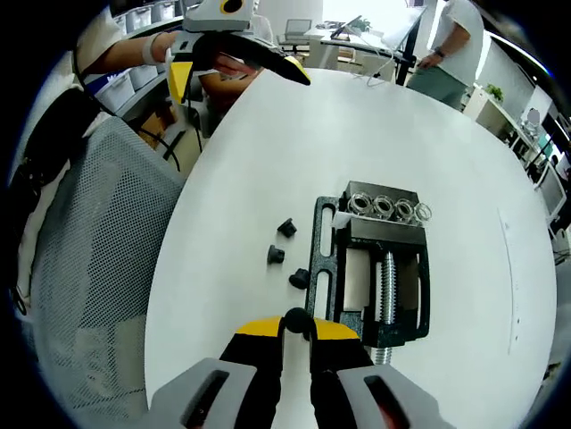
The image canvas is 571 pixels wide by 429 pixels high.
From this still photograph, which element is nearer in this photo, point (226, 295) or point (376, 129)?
point (226, 295)

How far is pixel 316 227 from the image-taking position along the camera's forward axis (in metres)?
0.196

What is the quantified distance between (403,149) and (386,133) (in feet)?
0.143

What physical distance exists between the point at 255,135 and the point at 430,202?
0.279 meters

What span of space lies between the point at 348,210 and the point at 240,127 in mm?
241

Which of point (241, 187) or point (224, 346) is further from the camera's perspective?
point (241, 187)

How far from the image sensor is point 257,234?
19.8cm

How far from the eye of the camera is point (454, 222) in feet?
0.656

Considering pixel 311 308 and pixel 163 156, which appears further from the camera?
pixel 163 156

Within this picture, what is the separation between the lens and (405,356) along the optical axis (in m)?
0.137

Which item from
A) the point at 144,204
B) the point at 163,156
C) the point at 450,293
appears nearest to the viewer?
the point at 450,293

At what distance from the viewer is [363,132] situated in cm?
27.2

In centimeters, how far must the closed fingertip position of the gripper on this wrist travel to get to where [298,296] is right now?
4.5

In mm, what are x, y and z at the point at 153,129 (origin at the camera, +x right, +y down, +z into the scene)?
(-1144, -793, 1069)

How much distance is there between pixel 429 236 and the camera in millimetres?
193

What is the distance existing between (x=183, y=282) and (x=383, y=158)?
30.8 centimetres

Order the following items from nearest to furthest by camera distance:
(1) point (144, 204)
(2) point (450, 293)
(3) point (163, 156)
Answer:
1. (2) point (450, 293)
2. (1) point (144, 204)
3. (3) point (163, 156)

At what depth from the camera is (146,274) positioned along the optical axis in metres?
0.202

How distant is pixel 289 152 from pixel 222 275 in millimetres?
181

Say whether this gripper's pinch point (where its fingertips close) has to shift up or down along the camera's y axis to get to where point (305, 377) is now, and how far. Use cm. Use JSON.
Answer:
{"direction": "down", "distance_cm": 7.8}

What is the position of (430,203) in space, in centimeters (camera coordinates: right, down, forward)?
(18.8, -3.2, 21.3)

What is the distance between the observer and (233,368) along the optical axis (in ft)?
0.177

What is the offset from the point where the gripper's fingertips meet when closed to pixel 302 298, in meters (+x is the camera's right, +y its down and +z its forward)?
(0.003, 0.006, 0.044)

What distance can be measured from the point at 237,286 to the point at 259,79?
1.618 ft

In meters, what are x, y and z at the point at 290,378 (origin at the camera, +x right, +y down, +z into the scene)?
(-0.004, 0.141, 0.135)

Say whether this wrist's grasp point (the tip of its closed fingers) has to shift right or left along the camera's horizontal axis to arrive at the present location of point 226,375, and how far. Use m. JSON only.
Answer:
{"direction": "left", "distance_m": 0.029}

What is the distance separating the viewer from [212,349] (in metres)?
0.146
